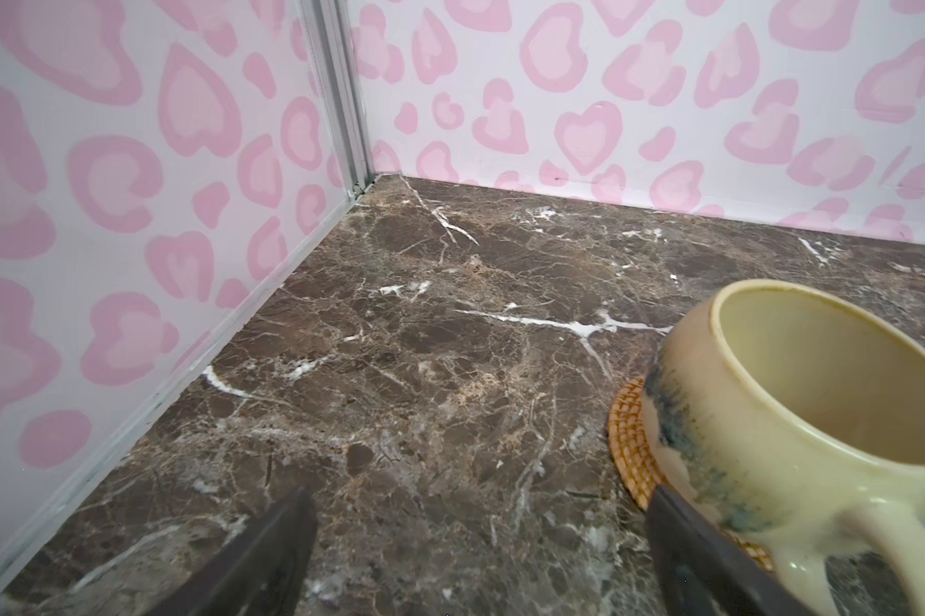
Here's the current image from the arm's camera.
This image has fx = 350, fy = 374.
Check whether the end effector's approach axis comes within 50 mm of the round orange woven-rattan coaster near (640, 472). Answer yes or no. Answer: No
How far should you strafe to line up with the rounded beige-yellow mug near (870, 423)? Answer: Right 167 mm
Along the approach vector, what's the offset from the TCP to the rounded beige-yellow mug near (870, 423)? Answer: About 46 mm
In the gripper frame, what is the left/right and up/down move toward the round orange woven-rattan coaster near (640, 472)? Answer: Right 91 mm, down 74 mm
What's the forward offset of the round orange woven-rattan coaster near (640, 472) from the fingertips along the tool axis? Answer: About 69 mm
